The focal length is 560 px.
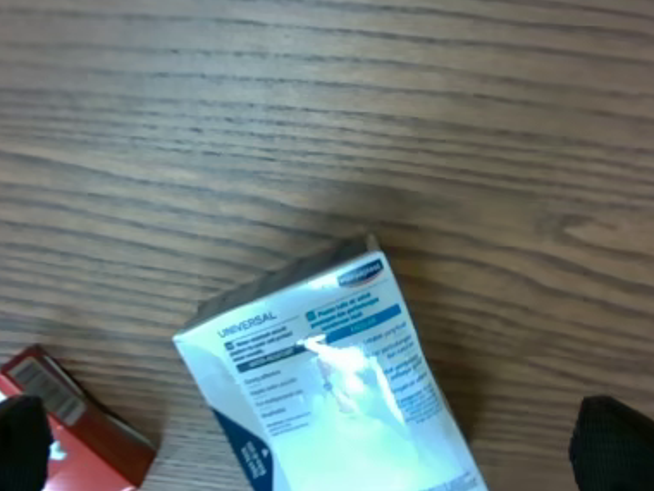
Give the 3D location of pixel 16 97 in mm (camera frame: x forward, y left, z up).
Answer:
(213, 123, 59)

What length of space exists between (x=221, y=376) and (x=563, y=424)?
14.8cm

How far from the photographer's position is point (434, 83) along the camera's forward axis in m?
0.216

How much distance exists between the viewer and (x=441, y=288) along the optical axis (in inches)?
9.09

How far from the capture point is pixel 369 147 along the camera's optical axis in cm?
22.0

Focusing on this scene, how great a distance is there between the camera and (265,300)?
193 mm

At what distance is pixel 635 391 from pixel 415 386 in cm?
11.0

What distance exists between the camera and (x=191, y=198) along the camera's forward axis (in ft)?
0.728

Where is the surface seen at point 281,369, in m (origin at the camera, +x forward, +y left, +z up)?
(0.197, 0.016, -0.043)

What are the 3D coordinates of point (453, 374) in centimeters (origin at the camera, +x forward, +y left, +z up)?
(23.8, -5.3, -5.4)

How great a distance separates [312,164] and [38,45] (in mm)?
117

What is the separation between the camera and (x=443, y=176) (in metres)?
0.222

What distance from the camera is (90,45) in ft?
0.688

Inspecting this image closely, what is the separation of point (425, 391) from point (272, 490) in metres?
0.067

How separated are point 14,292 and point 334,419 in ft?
0.467

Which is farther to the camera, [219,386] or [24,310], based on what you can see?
[24,310]

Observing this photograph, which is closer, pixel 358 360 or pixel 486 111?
pixel 358 360

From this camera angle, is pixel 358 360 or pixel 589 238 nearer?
pixel 358 360

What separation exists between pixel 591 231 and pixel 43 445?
0.681ft

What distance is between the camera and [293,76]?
214 mm

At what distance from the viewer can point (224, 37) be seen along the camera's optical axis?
21.1 centimetres
